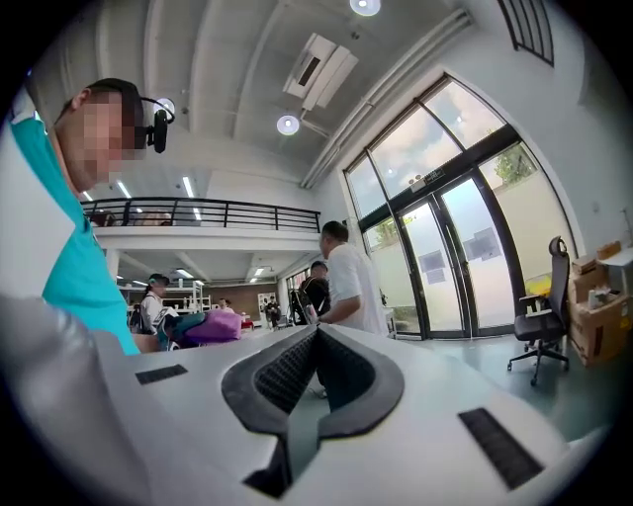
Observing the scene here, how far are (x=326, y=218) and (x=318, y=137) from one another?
2.666m

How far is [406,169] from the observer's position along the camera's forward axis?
2591mm

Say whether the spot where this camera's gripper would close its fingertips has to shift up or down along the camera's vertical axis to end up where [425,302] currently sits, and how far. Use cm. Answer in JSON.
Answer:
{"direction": "down", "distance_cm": 87.8}

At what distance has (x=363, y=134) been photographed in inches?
123.45

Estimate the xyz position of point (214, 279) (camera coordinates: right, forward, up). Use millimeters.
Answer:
(-5048, 6551, -1415)

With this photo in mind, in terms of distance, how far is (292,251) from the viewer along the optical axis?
3963mm

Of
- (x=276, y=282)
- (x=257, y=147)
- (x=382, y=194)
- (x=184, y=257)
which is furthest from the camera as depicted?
(x=276, y=282)

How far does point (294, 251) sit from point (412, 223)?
2.870 metres

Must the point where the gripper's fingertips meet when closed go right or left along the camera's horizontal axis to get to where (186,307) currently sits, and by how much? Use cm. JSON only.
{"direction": "left", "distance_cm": 261.5}

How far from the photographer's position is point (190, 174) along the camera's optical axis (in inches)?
143.10

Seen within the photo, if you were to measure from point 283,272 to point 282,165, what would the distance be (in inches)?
193.06

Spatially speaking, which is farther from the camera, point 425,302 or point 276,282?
point 276,282

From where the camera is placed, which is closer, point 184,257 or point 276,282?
point 184,257

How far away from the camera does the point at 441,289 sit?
2.027 meters

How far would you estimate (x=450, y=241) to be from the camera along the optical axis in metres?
1.923

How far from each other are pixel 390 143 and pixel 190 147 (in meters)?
5.771

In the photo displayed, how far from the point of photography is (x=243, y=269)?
19.229 ft

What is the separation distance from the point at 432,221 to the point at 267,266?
16.226 ft

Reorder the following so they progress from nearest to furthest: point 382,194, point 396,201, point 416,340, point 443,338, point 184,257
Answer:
point 443,338 < point 416,340 < point 396,201 < point 382,194 < point 184,257

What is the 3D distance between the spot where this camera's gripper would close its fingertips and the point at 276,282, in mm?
8372

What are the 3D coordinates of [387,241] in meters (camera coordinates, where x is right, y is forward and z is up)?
(1.531, 3.052, 0.196)

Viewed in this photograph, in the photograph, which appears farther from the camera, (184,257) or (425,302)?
(184,257)

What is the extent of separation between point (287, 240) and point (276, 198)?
1552 mm

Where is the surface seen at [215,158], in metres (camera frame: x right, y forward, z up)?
(-3.119, 3.697, 2.853)

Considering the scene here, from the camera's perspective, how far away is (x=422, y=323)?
2.198 metres

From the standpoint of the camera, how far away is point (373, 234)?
3.382 meters

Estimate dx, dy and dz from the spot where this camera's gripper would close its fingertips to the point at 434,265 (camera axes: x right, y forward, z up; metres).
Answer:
(2.019, 2.050, -0.196)
